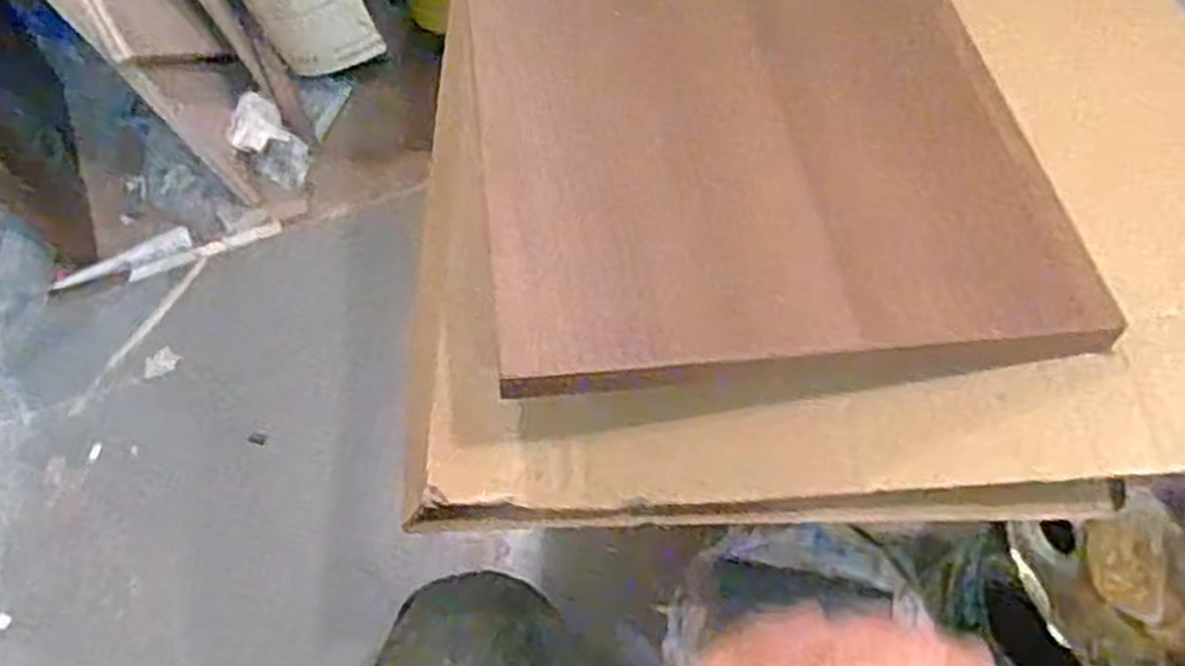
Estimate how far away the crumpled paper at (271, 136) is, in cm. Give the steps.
Edges: (234, 108), (306, 183)
Actual size ≈ 12.9 cm
Apparent size = √((306 - 234)² + (183 - 108)²) = 104 px
Focal length ≈ 940 px
Distance from the camera = focal length · actual size / apparent size = 940 · 12.9 / 104 = 116.6 cm
